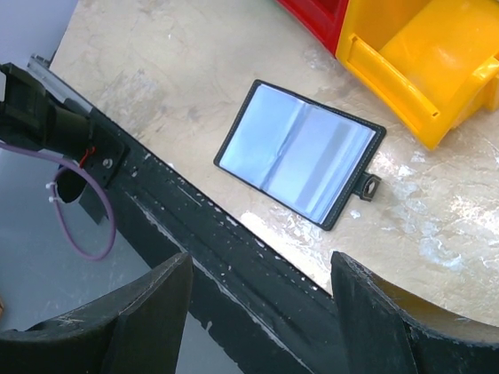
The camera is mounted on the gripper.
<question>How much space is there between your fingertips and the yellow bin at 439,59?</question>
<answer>approx 247 millimetres</answer>
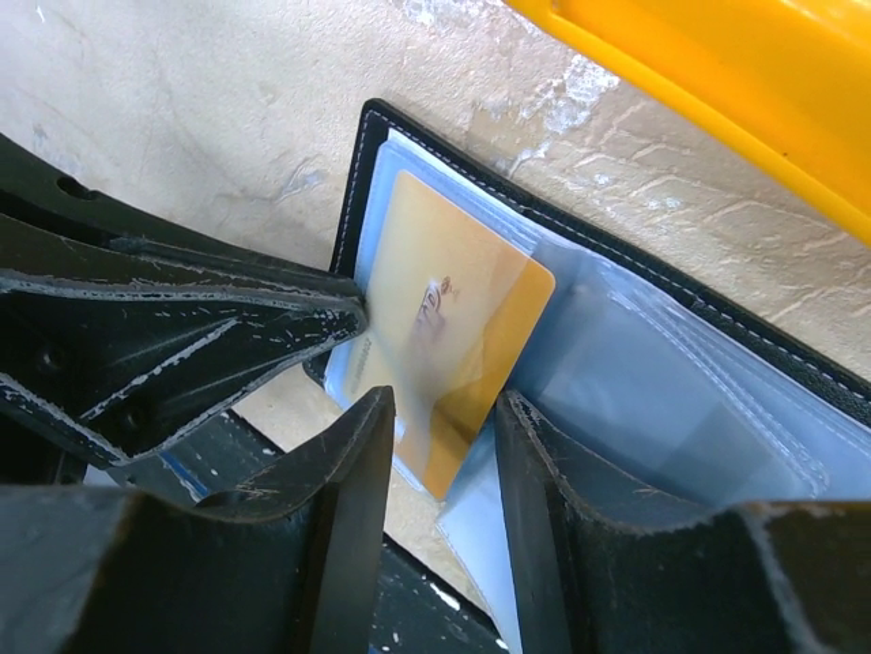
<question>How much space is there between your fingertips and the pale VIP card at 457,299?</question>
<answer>approx 29 millimetres</answer>
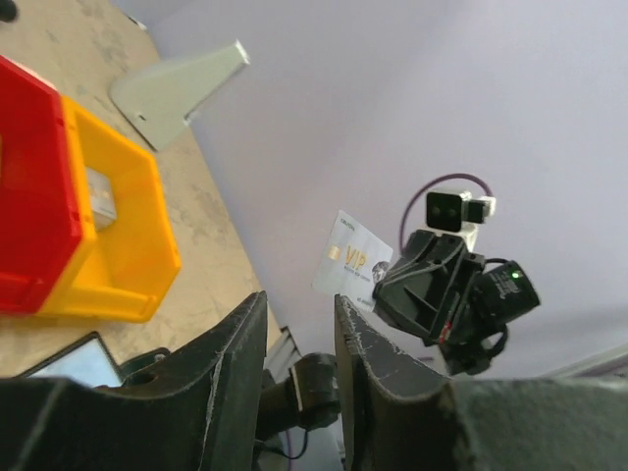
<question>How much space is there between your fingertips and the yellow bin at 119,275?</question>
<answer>approx 311 millimetres</answer>
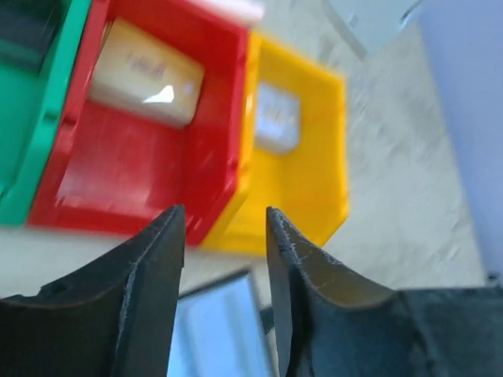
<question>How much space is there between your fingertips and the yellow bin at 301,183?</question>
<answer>approx 229 millimetres</answer>
